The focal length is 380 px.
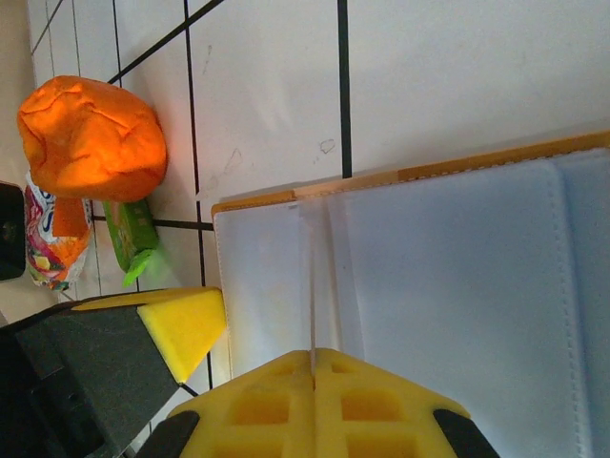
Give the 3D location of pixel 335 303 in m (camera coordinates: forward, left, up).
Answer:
(0.121, -0.010, -0.023)

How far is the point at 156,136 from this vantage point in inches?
7.82

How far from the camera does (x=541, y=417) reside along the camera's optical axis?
3.29 inches

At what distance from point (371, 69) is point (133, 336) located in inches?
4.90

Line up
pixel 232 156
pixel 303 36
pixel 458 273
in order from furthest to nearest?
1. pixel 232 156
2. pixel 303 36
3. pixel 458 273

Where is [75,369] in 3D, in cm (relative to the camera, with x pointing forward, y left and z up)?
(13.7, 8.4, -5.0)

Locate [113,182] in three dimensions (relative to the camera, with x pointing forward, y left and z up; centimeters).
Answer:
(18.5, 9.4, 2.5)

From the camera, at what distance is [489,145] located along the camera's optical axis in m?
0.088

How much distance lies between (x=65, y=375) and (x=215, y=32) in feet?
0.503

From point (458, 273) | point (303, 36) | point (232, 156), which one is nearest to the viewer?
point (458, 273)

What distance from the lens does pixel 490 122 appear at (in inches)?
3.43

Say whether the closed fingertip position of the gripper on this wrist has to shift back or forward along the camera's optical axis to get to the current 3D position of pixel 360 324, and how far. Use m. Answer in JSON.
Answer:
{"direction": "forward", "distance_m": 0.023}

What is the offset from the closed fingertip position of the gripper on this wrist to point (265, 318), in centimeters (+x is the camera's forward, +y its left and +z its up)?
(5.5, 1.7, 0.1)

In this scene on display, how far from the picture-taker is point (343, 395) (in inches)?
2.75

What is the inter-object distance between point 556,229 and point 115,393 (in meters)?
0.151

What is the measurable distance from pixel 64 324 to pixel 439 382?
12.9 centimetres

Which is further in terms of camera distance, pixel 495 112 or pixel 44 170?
pixel 44 170

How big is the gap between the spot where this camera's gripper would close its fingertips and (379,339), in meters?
0.028

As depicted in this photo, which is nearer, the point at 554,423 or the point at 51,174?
the point at 554,423

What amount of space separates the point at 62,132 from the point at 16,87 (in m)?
0.459

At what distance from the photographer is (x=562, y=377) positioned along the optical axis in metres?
0.080

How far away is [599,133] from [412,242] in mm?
46

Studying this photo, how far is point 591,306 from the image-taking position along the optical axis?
7.4 cm

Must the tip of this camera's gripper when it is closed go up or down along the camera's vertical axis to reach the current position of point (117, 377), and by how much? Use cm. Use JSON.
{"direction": "down", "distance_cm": 2.0}

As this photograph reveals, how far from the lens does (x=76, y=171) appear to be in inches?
6.74

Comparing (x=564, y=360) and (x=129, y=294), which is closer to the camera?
(x=564, y=360)

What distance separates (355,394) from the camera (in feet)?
0.232
